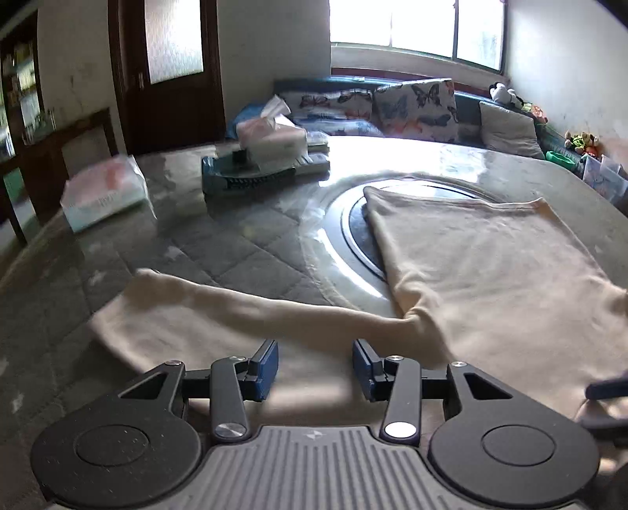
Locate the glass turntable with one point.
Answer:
[337, 219]

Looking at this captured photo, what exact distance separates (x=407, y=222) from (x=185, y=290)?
0.223 metres

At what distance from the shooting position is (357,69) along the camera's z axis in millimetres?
1862

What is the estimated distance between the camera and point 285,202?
1.059ft

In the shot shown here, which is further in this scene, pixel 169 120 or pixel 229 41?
pixel 169 120

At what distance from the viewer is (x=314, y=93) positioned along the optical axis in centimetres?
162.6

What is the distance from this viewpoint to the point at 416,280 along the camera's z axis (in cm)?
21.5

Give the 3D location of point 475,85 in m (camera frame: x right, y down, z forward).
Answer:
(1.608, -1.909, 2.129)

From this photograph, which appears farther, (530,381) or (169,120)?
(169,120)

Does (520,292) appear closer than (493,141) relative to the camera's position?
Yes

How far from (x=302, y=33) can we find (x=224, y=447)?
86.14 inches

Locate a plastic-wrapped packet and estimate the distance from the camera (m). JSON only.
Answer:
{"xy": [104, 192], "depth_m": 0.296}

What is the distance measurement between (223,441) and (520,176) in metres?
0.615

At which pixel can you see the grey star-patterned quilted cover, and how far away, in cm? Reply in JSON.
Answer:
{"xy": [220, 251], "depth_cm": 25.6}

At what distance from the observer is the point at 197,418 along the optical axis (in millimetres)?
134

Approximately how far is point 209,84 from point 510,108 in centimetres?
239.6

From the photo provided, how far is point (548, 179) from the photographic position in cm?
45.8

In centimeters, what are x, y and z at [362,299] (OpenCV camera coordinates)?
(3.5, 1.7, 21.3)

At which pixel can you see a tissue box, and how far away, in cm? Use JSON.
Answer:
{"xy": [271, 137], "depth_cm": 37.5}

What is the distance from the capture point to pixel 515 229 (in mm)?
289

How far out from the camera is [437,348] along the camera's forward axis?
0.162 metres
